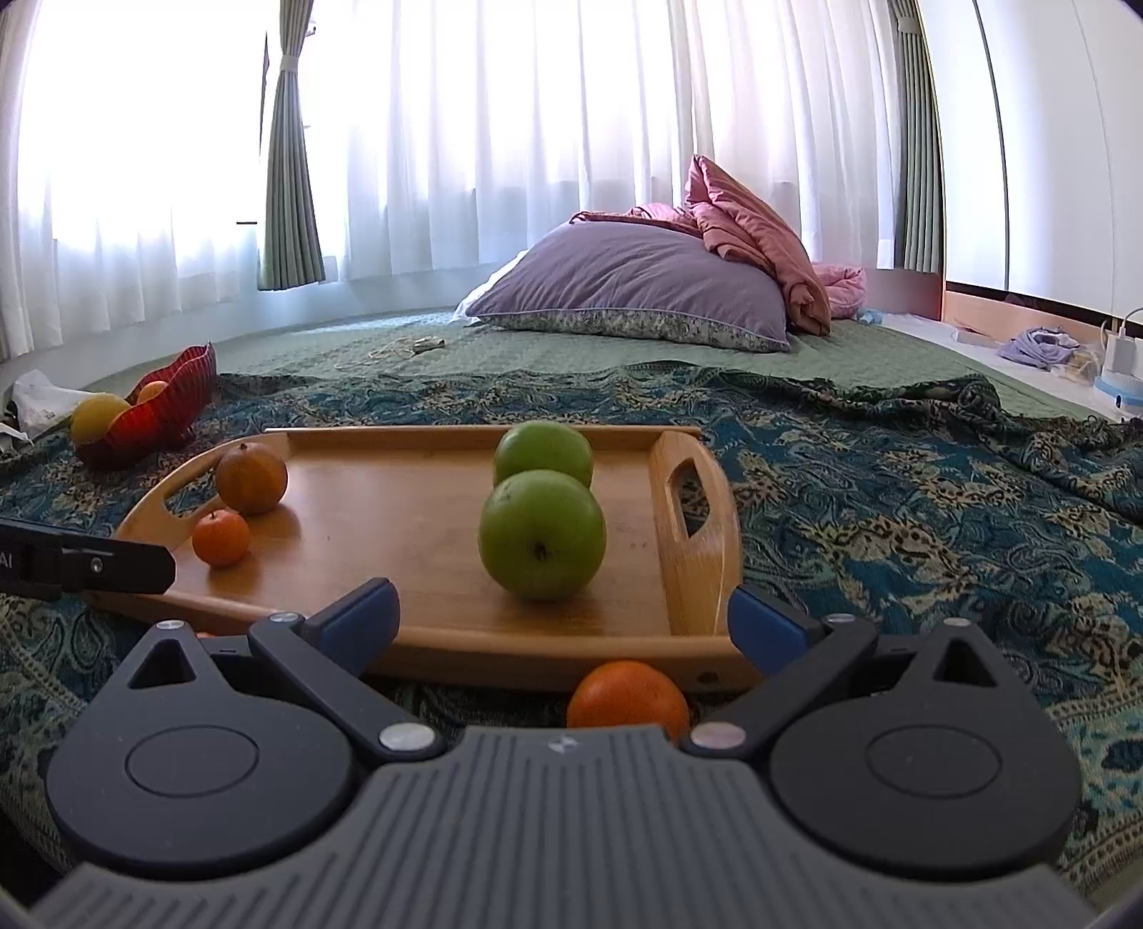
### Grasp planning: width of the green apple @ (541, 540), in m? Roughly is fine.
~0.05 meters.

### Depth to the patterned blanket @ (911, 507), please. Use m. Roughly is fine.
~0.31 meters.

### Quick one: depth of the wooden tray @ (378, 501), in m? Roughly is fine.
~0.33 meters.

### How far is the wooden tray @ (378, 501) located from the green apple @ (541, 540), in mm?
~166 millimeters.

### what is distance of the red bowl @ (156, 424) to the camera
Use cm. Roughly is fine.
~43 centimeters.

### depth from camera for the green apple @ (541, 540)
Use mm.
~210 millimeters.

